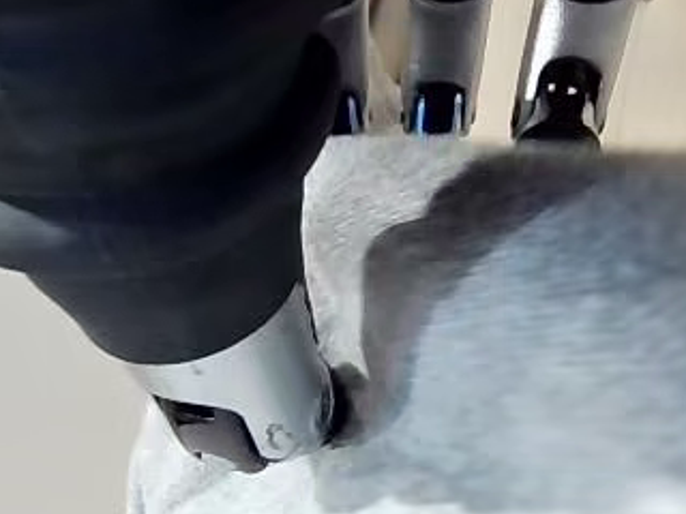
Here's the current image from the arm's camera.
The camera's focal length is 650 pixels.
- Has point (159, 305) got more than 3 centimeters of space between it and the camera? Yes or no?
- Yes.
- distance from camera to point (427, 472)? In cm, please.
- 9.2 centimeters.
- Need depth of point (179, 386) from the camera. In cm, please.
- 8.8 centimeters.
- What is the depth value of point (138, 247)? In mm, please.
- 64 millimeters.
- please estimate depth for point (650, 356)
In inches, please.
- 3.4 inches.
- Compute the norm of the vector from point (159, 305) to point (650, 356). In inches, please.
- 2.5 inches.
